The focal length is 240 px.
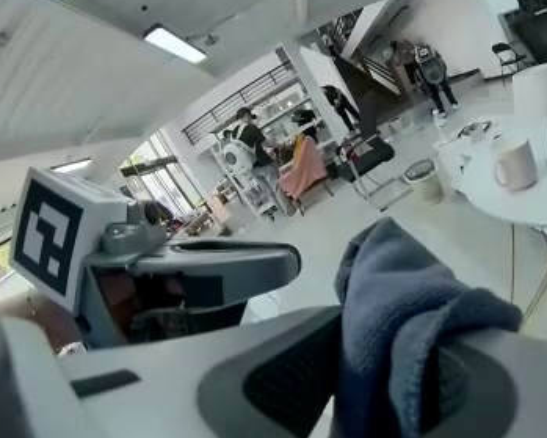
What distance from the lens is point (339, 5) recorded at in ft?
10.747

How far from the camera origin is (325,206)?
294.4 centimetres

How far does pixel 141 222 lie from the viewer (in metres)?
0.182

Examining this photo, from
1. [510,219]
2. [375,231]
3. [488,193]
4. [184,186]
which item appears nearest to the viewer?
[375,231]

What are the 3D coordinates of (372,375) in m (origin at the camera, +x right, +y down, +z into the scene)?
(0.033, 0.061, 0.077)

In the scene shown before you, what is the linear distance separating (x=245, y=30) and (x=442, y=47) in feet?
14.781

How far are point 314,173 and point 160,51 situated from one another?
2.533 m

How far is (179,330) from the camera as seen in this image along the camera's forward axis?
170 millimetres

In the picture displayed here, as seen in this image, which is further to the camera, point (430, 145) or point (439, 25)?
point (439, 25)

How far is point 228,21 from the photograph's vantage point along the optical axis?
2.684 metres

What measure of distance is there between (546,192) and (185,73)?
4435 mm

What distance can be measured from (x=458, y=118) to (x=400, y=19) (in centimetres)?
427.6

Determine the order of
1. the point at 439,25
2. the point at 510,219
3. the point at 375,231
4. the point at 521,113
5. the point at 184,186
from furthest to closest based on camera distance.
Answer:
the point at 184,186
the point at 439,25
the point at 521,113
the point at 510,219
the point at 375,231

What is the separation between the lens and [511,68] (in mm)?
2233

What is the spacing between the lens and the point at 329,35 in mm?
5609

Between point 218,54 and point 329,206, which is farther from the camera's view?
point 218,54

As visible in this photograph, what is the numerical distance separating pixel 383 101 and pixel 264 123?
133.95 inches

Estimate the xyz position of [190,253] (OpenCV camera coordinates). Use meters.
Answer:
(-0.054, 0.022, 0.160)

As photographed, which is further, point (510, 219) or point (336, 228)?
point (336, 228)

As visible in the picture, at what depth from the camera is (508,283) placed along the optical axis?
2.191ft

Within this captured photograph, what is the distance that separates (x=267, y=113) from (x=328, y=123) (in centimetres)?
106.3

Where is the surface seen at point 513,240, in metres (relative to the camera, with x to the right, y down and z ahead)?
(1.129, 0.151, 0.762)

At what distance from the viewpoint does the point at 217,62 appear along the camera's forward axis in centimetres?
384.1
